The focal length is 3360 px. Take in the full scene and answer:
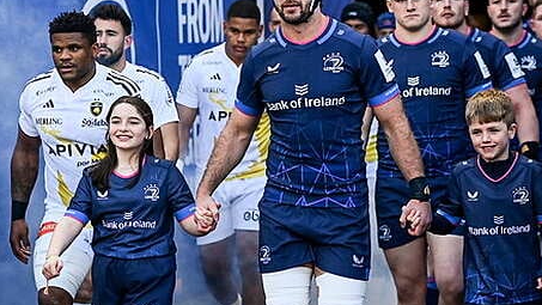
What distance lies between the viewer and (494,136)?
14.8 meters

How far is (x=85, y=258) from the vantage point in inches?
661

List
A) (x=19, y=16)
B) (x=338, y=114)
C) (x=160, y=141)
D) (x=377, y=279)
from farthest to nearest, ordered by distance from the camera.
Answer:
(x=377, y=279)
(x=19, y=16)
(x=160, y=141)
(x=338, y=114)

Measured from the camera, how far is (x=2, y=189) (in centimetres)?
2060

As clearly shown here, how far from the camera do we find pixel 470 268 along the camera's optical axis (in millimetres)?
14867

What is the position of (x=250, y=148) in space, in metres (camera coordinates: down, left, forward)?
(-0.02, 0.13, 20.86)

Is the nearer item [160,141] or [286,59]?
[286,59]

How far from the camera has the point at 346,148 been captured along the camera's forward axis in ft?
47.2

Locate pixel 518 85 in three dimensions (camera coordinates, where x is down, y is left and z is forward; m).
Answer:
(-0.34, -1.27, 17.27)

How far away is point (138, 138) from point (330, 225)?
134cm

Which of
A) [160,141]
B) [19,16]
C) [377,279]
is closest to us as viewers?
[160,141]

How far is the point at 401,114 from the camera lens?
14564mm

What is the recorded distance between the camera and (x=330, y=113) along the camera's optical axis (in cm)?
1432

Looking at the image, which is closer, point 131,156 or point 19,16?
point 131,156

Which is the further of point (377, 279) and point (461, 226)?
point (377, 279)

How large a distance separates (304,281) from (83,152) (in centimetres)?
285

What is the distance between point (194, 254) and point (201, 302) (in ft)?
2.08

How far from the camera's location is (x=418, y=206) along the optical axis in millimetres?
14303

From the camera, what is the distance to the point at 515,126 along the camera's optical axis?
15.1 m

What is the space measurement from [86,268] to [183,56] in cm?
854

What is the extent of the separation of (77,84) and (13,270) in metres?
4.27

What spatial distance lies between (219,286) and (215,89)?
4.30 ft

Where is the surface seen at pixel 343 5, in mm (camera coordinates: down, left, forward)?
(-1223, -607, 27989)
